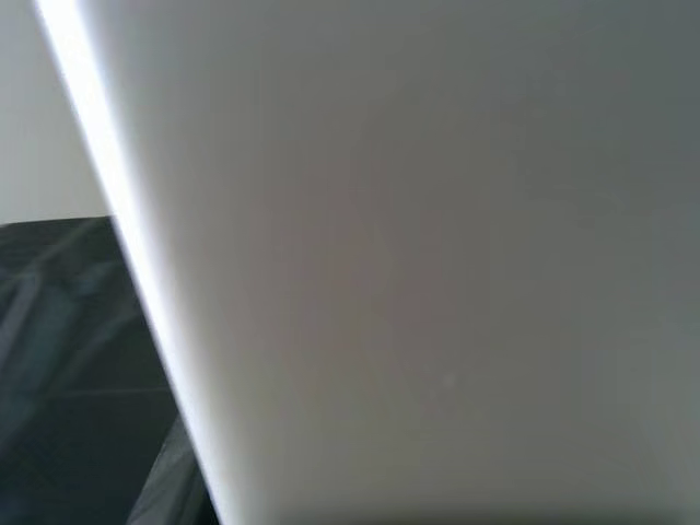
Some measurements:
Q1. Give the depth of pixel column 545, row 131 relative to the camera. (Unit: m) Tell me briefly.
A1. Pixel column 545, row 131 sits 0.036 meters from the camera.

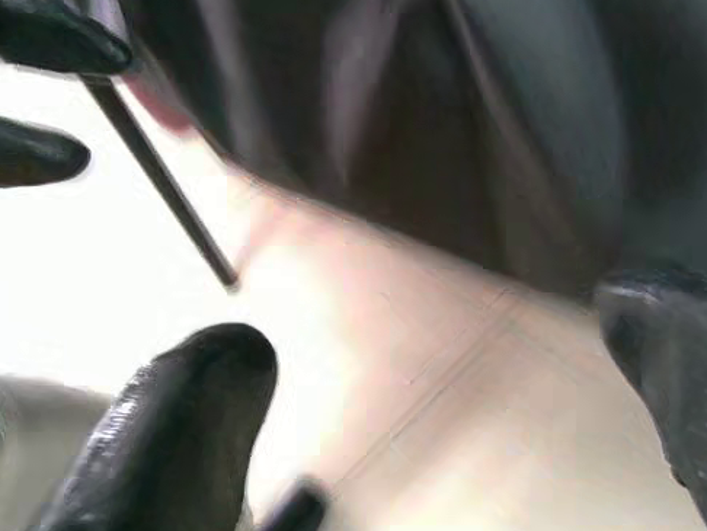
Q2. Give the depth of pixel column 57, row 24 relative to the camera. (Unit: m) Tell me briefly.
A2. Pixel column 57, row 24 sits 0.237 meters from the camera.

